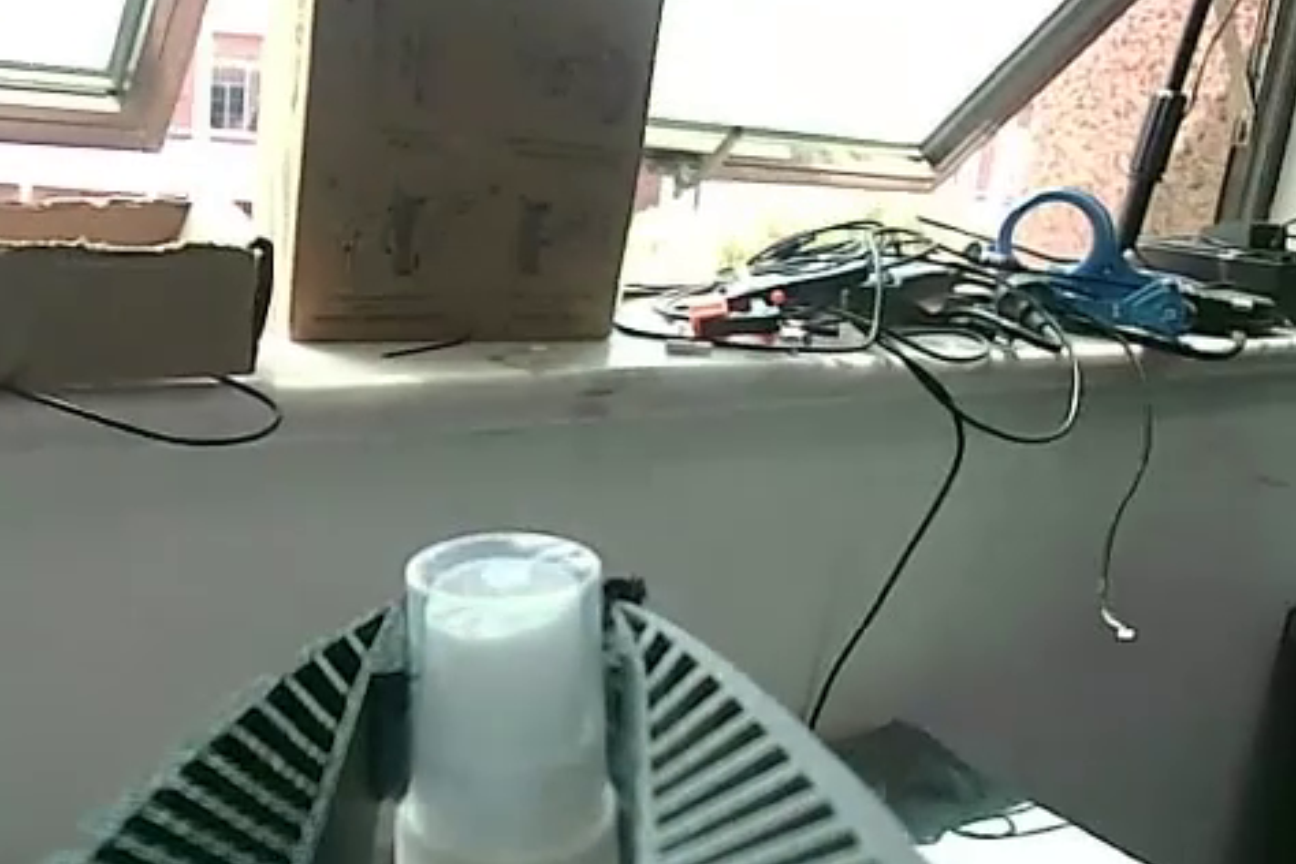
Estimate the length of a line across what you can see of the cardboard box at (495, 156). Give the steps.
Physical size ~ 18.4 cm
Edges: (262, 122), (635, 177)
Size in pixels = sqrt((635 - 262)**2 + (177 - 122)**2) = 377 px
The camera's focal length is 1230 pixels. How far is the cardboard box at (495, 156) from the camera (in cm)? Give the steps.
Distance = focal length * physical size / size in pixels = 1230 * 18.4 / 377 = 60.0 cm
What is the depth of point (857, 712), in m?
0.79
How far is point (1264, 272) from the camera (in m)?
0.92
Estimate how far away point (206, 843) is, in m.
0.10
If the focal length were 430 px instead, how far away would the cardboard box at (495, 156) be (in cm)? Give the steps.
Distance = focal length * physical size / size in pixels = 430 * 18.4 / 377 = 21.0 cm
